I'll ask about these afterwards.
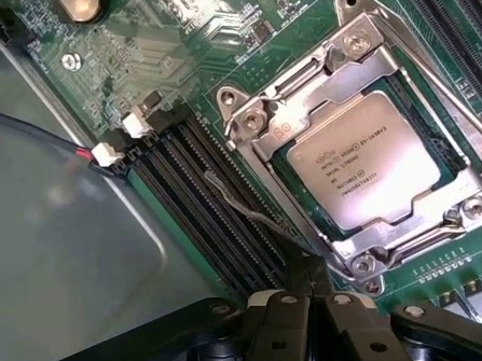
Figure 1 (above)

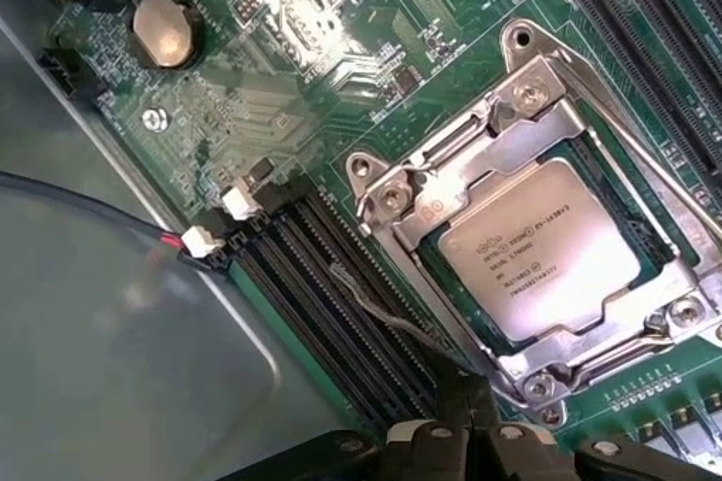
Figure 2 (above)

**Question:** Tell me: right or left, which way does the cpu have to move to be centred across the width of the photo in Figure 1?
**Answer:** left

